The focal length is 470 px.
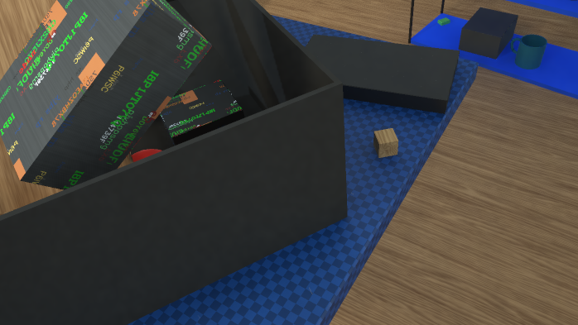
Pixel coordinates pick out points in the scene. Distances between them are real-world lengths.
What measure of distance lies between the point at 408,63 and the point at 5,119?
0.466 meters

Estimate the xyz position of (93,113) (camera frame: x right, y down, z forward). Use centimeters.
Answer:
(-14.2, -3.6, 34.1)

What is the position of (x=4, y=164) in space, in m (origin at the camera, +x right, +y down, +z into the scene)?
(-0.263, 0.001, 0.434)

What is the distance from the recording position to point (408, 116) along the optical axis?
577 mm

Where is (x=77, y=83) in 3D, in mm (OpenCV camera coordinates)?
(-151, -57, 333)

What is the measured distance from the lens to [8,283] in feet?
1.093

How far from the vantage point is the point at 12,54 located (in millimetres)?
453

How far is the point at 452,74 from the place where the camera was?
0.590 meters

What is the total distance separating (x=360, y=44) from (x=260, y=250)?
0.356 m

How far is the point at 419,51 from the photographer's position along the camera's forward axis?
63.2 cm

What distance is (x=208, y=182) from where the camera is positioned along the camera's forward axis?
1.182 ft

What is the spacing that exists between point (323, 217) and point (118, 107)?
0.717ft

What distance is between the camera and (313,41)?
679 mm

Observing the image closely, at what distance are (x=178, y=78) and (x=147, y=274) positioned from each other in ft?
0.548

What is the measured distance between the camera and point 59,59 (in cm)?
35.3

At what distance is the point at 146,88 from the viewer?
35.4 cm

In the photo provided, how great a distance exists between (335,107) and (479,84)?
1490mm
